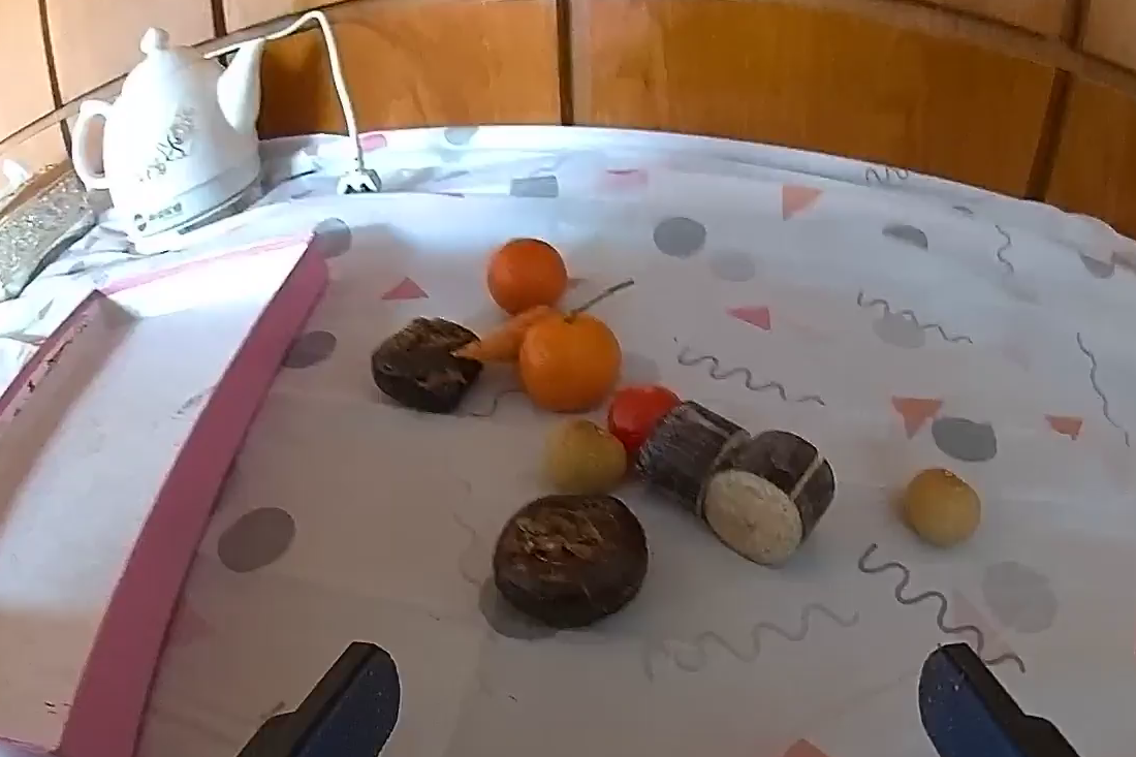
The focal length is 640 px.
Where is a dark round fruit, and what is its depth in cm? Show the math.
Pixel: (570, 560)
Edges: (493, 561), (647, 561)
Size in the image = 647 - 493 = 154 px
Physical size ~ 4.4 cm
Depth = focal length * physical size / size in the image = 640 * 4.4 / 154 = 18.3 cm
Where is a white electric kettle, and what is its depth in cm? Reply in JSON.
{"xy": [181, 126], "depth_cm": 35.2}
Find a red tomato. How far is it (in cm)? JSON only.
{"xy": [639, 406], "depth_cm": 22.5}
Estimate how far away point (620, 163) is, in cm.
42.4
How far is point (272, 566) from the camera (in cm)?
18.4
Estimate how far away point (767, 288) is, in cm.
33.3
